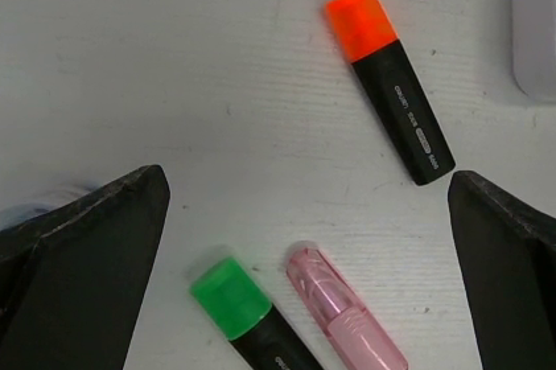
Q1. width of the green cap at (235, 303)?
(1) 0.034 m
(2) 0.074 m
(3) 0.162 m
A1. 1

Q2. How far is the green cap at (235, 303) from the pink cap at (377, 362)?
(1) 0.078 m
(2) 0.017 m
(3) 0.028 m
(4) 0.047 m
A2. 1

Q3. Tell me the distance from the viewpoint to the green cap at (235, 303).
(1) 0.397 m
(2) 0.246 m
A3. 2

